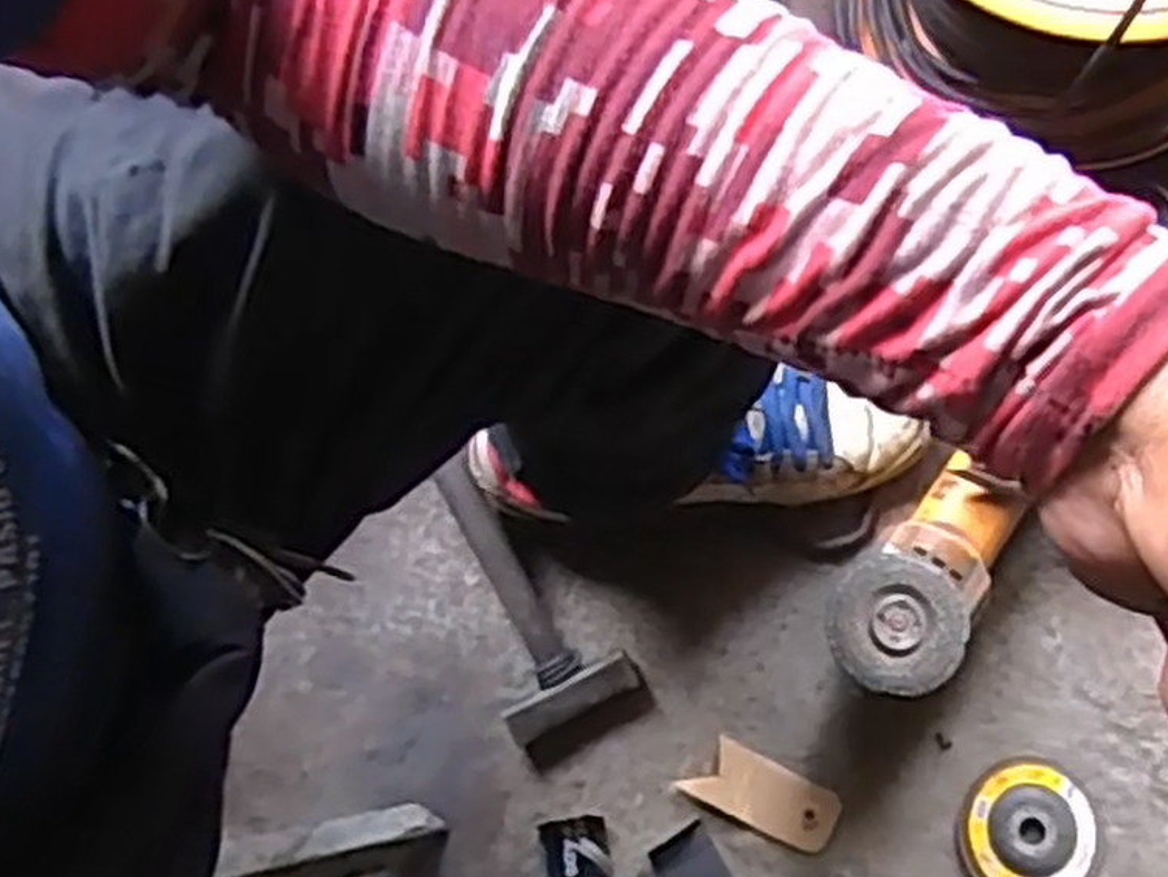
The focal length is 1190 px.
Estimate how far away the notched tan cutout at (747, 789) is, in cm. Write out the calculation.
Endpoints: (683, 777), (825, 848)
True size ~ 9.7 cm
Size in the image = sqrt((825 - 683)**2 + (848 - 777)**2) = 159 px
Depth = focal length * true size / size in the image = 1190 * 9.7 / 159 = 72.6 cm
